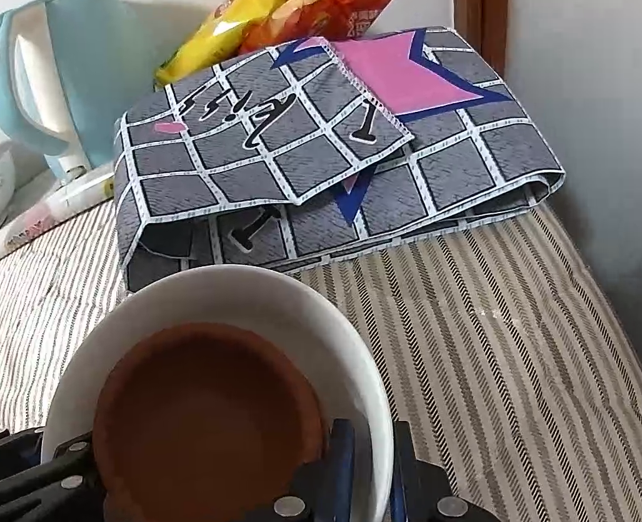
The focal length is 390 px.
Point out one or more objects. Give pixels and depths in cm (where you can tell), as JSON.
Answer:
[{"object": "folded grey checked cloth", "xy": [313, 159], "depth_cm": 21.9}, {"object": "brown bowl", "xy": [207, 427], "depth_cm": 11.4}, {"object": "light blue kettle", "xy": [63, 65]}]

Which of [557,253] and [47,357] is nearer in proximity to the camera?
[557,253]

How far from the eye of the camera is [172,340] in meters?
0.119

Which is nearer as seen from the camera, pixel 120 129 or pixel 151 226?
pixel 151 226

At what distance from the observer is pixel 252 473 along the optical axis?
105mm

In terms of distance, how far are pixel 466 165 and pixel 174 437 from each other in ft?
0.614

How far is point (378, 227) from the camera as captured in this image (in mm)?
207

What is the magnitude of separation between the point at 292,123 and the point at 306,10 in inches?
3.93

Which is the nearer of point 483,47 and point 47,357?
point 47,357

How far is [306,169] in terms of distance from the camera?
216mm

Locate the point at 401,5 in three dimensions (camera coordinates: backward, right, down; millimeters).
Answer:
(-407, 86, -332)

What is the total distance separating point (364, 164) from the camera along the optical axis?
20.6cm

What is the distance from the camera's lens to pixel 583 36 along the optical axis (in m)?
0.248

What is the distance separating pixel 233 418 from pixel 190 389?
0.018 meters

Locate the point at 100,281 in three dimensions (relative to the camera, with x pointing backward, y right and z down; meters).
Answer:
(-0.242, -0.157, 0.007)

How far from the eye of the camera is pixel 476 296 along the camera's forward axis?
0.578 ft

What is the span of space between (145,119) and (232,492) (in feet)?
0.828

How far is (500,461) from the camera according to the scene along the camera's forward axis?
0.123 meters
